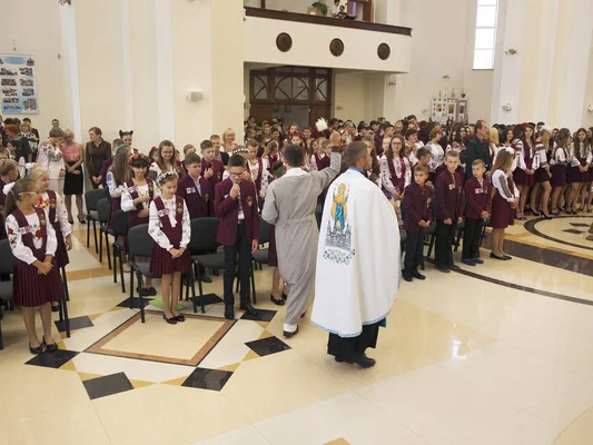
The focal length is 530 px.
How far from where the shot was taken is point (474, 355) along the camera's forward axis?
470cm

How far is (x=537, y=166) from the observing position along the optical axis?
1083 cm

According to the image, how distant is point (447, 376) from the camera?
4.32 meters

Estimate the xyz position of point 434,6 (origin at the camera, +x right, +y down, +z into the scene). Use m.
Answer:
(5.75, -9.02, 22.10)

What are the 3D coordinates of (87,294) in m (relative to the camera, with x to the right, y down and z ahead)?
(-2.44, 0.84, 6.13)

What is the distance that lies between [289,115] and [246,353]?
15.6 metres

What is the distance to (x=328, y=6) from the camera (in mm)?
19534

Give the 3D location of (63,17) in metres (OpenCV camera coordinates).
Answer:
(-5.15, -4.55, 11.63)

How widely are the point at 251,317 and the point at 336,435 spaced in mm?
2142

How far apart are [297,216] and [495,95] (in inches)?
472

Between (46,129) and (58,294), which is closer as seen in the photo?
(58,294)

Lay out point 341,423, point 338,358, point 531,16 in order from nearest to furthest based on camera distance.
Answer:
point 341,423 < point 338,358 < point 531,16

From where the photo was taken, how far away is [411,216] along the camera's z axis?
6704 mm

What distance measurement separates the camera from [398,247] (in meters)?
4.11

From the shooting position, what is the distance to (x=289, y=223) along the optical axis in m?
4.87

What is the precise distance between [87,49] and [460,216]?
8.00 meters

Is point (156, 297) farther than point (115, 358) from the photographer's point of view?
Yes

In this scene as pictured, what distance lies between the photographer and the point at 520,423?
12.1 feet

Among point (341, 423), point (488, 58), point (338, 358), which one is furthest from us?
point (488, 58)

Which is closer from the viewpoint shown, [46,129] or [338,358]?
[338,358]

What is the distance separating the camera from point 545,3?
14.3 metres

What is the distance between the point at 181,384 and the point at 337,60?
15.0 metres

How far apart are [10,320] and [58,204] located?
1.31 metres
